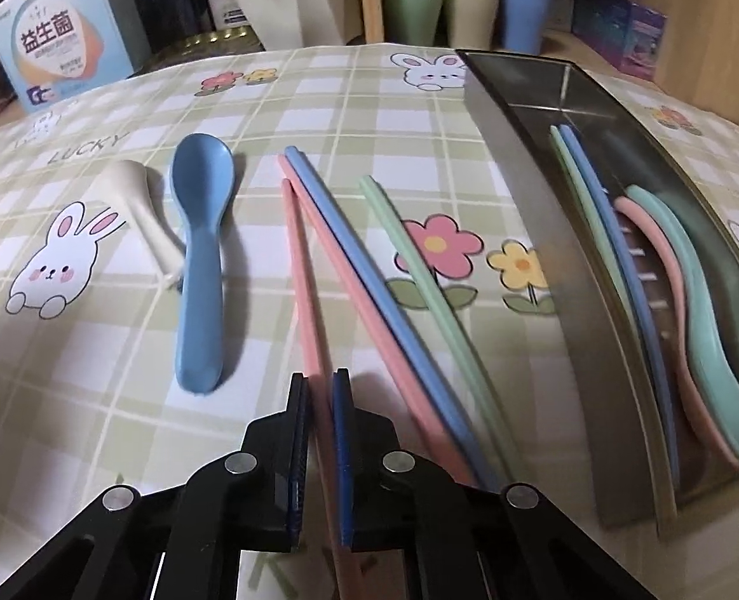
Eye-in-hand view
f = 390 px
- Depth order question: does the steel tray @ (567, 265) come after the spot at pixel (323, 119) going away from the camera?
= nope
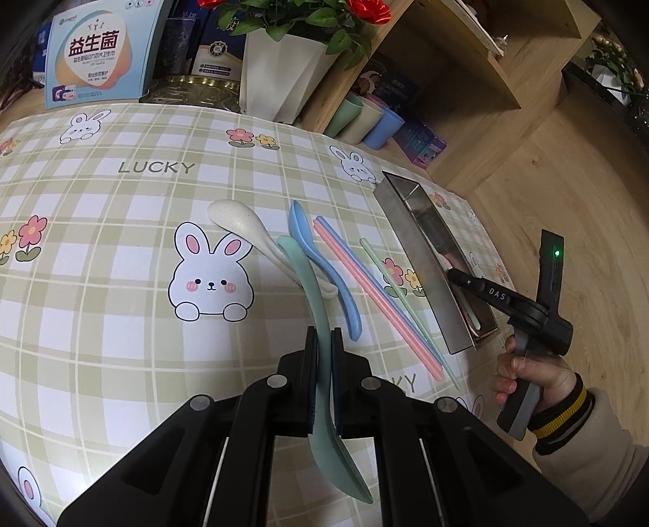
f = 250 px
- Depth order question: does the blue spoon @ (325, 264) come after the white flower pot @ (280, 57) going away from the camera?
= nope
